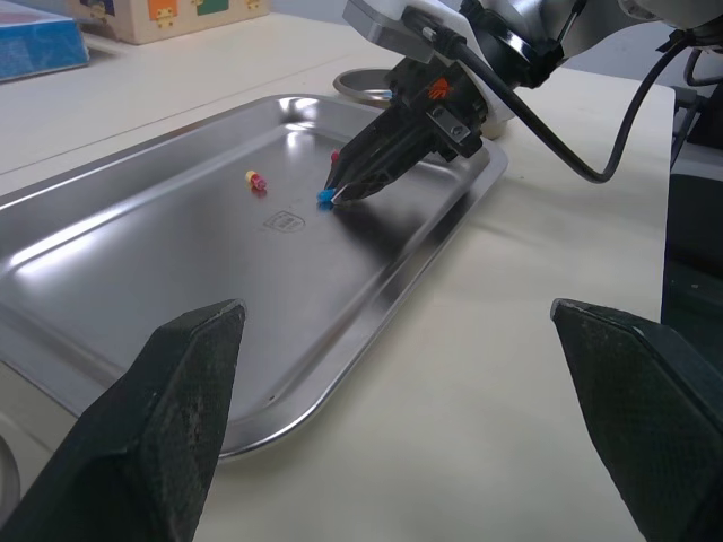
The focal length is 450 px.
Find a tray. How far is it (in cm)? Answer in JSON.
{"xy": [154, 232], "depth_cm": 24.8}
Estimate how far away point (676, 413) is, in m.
0.063
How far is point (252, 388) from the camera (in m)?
0.169
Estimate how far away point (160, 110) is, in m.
0.407
